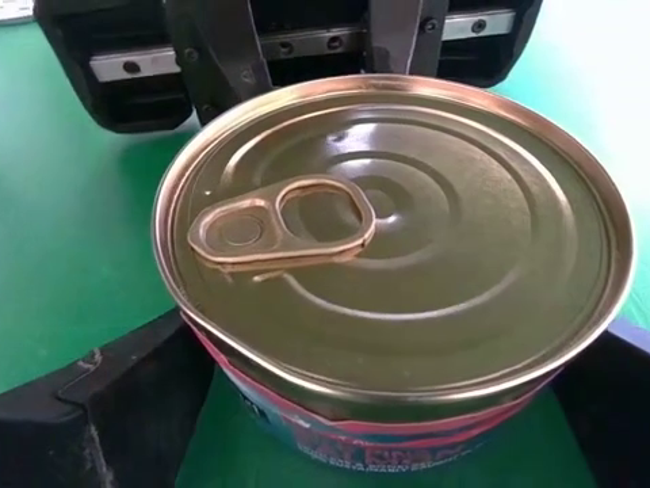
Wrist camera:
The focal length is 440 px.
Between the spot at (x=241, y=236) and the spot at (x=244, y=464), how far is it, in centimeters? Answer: Approximately 5.4 cm
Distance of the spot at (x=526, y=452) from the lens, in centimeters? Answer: Approximately 9.5 cm
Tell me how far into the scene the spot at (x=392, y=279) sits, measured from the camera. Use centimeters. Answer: Approximately 7.9 cm
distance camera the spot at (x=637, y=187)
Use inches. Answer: Approximately 6.1 in
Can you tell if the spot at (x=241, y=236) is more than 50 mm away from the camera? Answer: Yes
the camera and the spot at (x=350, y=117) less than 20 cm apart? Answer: Yes
